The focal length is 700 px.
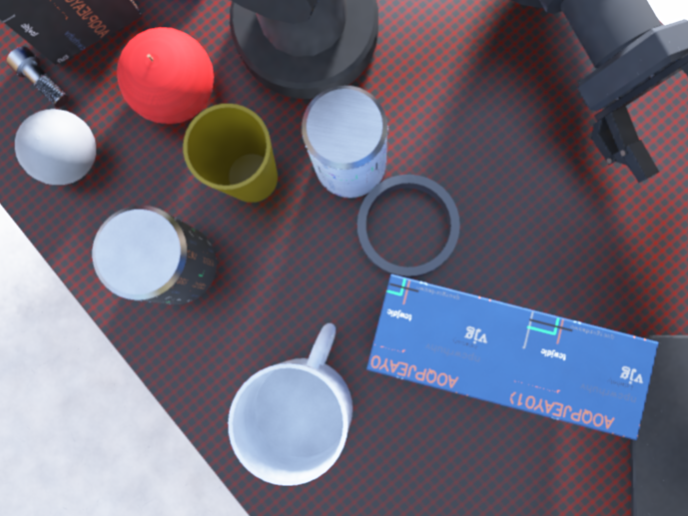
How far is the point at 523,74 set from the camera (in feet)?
2.162

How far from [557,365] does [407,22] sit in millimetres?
392

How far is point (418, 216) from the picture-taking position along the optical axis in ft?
2.133

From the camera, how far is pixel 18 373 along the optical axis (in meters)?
1.285

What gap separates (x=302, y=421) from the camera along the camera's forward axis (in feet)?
2.074

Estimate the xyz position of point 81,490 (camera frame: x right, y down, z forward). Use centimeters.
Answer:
(-46.6, 41.4, 125.8)

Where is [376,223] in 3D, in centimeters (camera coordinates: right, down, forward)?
(3.1, -3.2, 65.1)

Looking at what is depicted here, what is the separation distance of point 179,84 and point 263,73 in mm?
77

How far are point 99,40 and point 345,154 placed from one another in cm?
30.6

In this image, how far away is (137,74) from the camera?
600 mm

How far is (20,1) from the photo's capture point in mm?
576

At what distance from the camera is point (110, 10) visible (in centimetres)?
64.8

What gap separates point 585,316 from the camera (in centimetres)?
63.3

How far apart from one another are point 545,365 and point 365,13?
1.232ft

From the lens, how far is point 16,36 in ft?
2.254

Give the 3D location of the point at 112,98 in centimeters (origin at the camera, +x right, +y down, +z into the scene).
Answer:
(-22.0, -15.2, 67.6)
